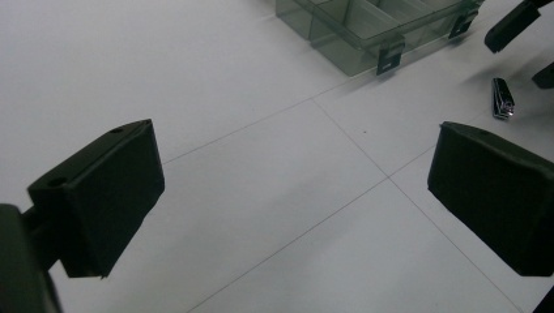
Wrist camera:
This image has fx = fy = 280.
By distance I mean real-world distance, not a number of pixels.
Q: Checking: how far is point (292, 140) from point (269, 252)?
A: 87 millimetres
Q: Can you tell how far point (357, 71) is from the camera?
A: 259 millimetres
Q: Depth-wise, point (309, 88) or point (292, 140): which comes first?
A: Point (292, 140)
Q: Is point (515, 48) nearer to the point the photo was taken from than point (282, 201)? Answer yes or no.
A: No
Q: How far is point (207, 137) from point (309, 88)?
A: 102 millimetres
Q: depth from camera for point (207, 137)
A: 215 millimetres
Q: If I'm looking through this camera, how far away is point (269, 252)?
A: 170 millimetres
